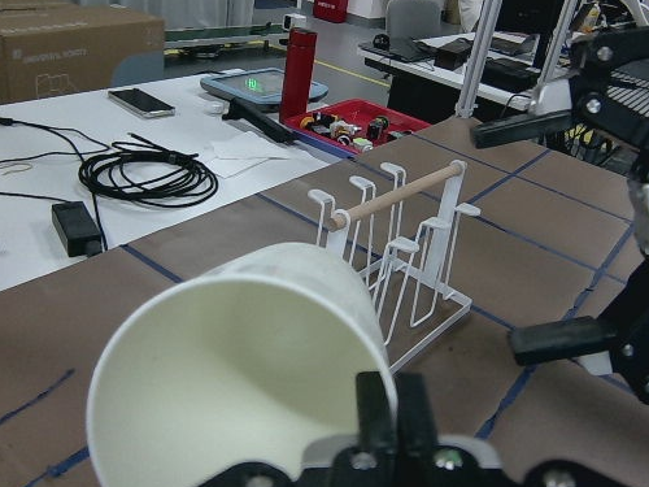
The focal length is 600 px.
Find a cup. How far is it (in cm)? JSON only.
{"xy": [232, 369], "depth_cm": 21.2}
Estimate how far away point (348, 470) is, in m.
0.110
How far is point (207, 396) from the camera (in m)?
0.201
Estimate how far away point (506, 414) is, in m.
0.609
